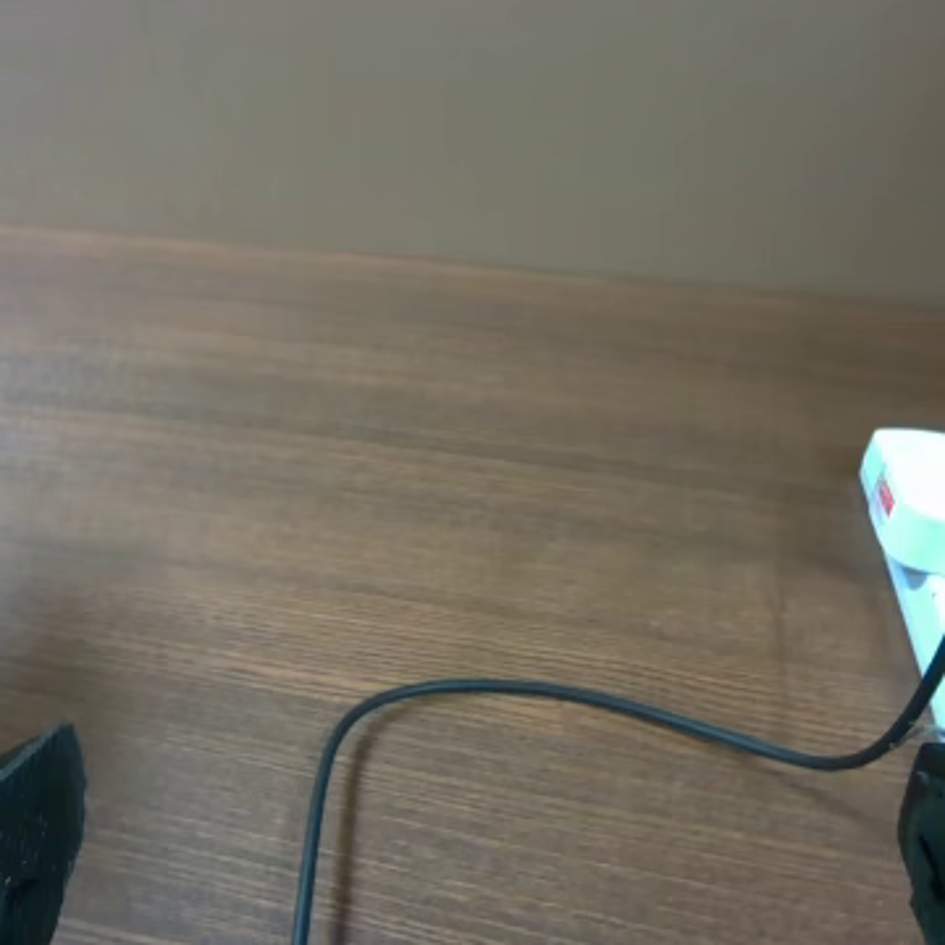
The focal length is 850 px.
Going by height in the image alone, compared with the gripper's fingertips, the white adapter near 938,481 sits higher.
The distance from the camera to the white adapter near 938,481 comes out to 30.3 cm.
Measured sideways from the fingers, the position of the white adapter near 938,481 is 15.7 cm right.
